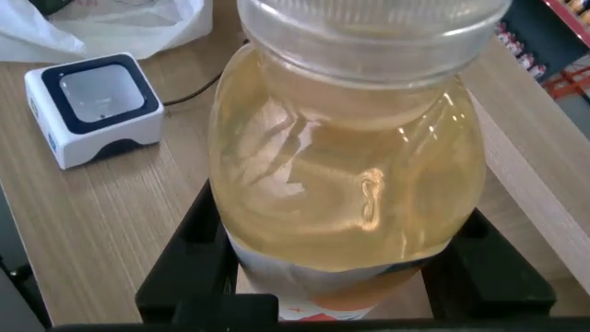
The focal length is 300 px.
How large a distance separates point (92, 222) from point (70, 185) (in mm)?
48

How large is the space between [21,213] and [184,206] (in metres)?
0.152

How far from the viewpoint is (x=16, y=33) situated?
13.28 inches

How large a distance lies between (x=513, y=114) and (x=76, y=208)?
451 mm

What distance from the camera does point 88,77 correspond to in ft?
1.057

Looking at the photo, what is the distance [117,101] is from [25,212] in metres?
0.139

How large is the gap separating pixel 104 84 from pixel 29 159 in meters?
0.110

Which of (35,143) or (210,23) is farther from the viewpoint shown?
(210,23)

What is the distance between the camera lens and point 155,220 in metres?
0.342

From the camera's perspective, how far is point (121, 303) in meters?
0.292

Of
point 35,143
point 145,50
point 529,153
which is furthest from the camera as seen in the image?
point 145,50

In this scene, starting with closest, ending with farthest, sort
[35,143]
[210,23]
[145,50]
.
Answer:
[35,143], [145,50], [210,23]

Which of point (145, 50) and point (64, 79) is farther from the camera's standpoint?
point (145, 50)

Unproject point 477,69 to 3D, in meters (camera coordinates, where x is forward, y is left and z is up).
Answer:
(0.311, -0.190, 0.099)

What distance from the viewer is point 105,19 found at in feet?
1.439

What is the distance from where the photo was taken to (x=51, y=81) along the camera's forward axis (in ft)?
0.999

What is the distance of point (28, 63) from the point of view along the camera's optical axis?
0.357 meters

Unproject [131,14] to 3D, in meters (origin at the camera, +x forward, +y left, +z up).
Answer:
(0.464, 0.253, 0.233)

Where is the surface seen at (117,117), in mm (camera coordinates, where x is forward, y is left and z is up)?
(314, 185, 49)

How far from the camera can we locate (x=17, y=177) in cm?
30.2

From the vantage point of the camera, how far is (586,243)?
244mm

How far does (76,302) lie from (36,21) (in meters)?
0.303

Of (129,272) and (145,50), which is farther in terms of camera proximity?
(145,50)
